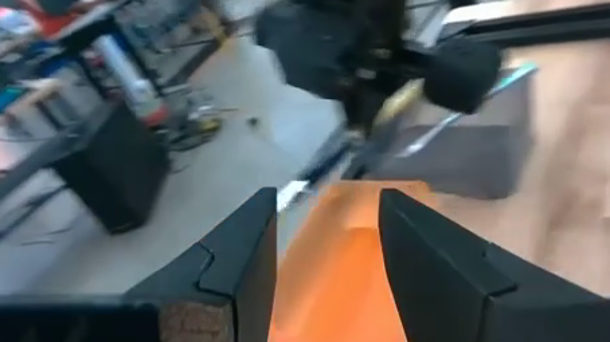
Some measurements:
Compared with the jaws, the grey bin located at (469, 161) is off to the right.
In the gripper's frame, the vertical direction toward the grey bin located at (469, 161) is down.
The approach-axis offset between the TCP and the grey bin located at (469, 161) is 320 mm.
